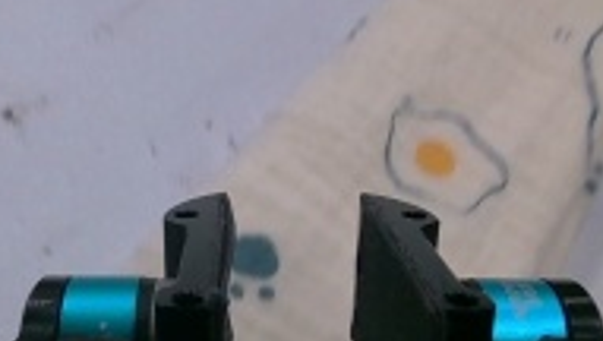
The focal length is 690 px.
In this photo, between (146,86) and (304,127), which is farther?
(146,86)

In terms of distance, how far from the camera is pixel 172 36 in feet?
0.666

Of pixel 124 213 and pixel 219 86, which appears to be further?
pixel 219 86

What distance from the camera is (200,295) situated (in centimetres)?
7.3

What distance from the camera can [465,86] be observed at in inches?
7.10

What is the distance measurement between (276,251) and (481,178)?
5.8cm

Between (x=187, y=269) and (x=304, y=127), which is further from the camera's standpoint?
(x=304, y=127)

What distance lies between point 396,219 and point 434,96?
0.284 feet

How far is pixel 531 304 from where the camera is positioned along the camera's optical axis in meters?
0.082

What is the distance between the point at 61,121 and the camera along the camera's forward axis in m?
0.177

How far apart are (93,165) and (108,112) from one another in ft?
0.061

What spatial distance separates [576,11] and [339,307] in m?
0.131

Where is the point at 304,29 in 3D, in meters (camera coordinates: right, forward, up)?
(0.000, 0.214, 0.042)

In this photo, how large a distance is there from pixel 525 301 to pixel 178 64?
0.138 m

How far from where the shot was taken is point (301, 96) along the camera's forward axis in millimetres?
169

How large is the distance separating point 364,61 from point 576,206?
0.203ft

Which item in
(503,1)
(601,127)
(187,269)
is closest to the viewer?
(187,269)

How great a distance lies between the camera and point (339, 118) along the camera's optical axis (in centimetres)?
16.6

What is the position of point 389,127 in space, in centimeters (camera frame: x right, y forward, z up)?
(2.0, 16.7, 1.0)

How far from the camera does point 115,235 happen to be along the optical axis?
15.9cm

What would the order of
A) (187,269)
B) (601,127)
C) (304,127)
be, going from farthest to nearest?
(601,127)
(304,127)
(187,269)

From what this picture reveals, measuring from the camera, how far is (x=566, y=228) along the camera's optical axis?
16.8cm

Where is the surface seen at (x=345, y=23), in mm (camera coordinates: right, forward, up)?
(13, 219, 45)
